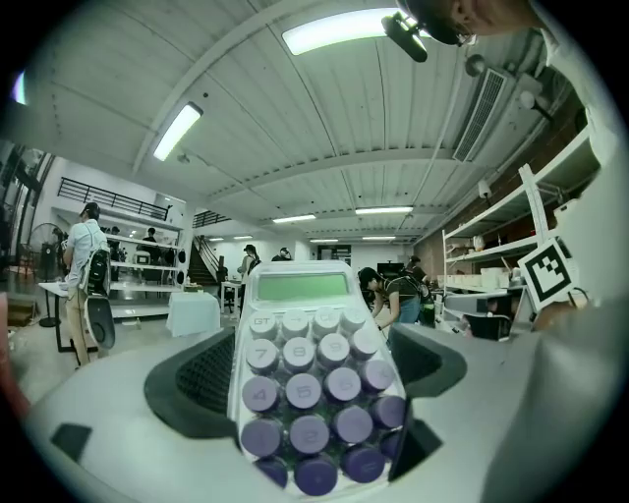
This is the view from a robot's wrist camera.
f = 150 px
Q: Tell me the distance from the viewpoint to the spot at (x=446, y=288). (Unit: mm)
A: roughly 2134 millimeters
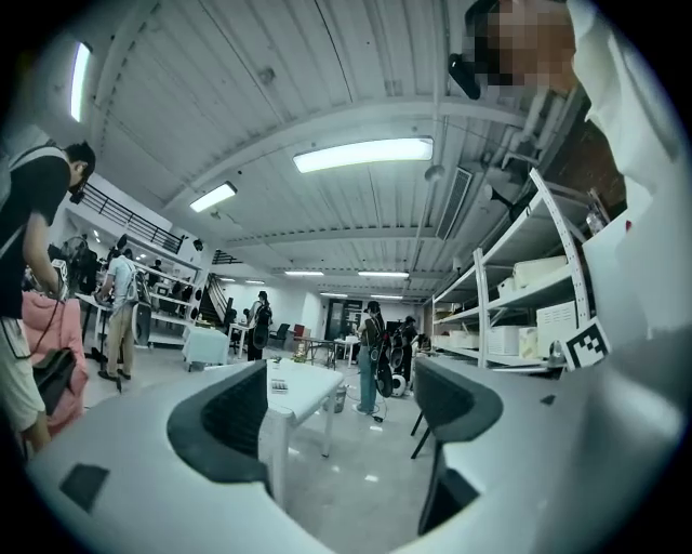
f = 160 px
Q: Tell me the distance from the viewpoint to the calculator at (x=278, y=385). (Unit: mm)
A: roughly 721 millimeters
